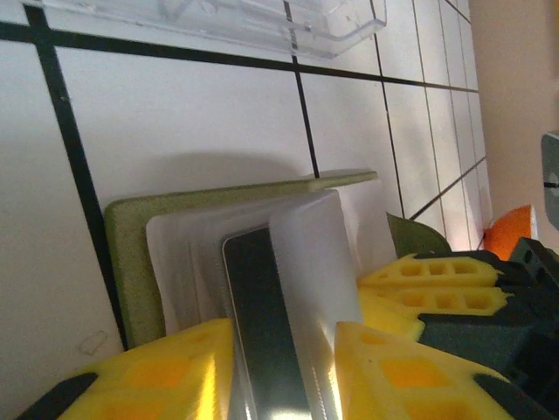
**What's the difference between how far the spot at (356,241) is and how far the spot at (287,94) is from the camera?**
roughly 27 mm

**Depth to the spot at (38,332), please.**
roughly 72 mm

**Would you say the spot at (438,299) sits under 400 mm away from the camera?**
yes

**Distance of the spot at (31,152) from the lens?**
roughly 73 mm

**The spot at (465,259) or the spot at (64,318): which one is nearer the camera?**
the spot at (64,318)

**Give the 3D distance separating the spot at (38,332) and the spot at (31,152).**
roughly 38 mm

